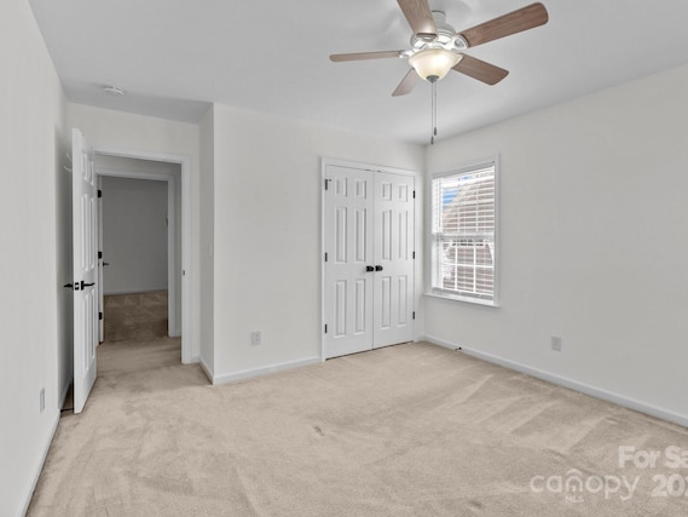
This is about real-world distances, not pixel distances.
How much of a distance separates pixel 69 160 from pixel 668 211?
4616 mm

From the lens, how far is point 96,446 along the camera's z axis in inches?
96.2

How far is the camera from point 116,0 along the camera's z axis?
2045 mm

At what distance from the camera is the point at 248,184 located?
12.0 ft

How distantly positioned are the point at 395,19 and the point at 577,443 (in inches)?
108

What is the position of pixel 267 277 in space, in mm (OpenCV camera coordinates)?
(-728, 186, 3790)

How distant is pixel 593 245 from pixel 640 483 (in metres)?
1.79

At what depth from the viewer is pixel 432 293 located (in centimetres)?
479

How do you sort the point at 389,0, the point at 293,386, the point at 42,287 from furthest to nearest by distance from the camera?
the point at 293,386, the point at 42,287, the point at 389,0

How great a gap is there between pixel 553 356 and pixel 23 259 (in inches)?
151

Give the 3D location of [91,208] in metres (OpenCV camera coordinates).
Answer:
(-2.19, -0.43, 3.48)

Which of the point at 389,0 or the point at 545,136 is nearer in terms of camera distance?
the point at 389,0

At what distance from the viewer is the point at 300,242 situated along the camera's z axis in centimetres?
397

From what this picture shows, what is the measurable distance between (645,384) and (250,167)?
3.67m

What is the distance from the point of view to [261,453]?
2.35 m

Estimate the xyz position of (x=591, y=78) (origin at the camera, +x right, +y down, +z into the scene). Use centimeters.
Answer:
(182, -132, 283)

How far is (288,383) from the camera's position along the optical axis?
351 centimetres

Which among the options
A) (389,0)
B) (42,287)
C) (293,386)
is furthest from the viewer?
(293,386)

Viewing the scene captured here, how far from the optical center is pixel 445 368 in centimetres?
383

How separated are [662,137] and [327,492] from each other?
321 centimetres

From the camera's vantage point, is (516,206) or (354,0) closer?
(354,0)

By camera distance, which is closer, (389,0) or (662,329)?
(389,0)

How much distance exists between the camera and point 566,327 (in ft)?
11.0
